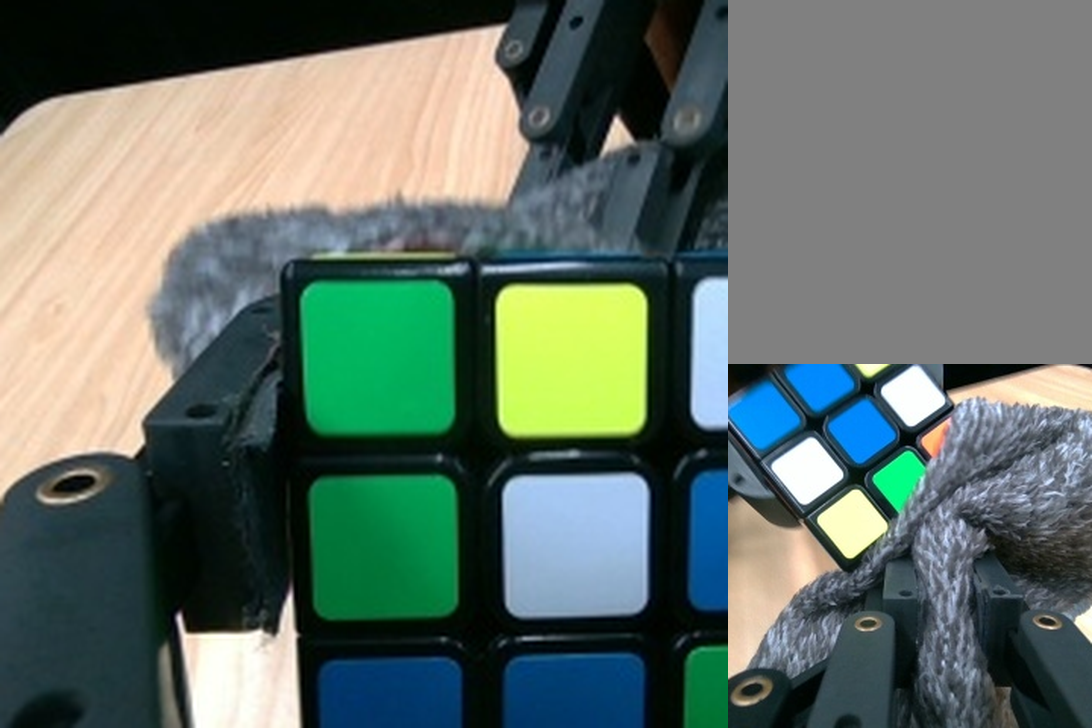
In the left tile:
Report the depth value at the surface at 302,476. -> 8.4 centimetres.
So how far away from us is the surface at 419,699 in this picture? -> 8.4 centimetres.
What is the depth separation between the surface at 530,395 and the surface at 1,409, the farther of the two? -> 29.5 centimetres.
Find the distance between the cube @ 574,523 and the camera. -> 7.9 centimetres.
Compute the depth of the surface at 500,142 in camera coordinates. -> 37.7 centimetres.
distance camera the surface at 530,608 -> 8.1 centimetres.
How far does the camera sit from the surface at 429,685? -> 8.4 centimetres.
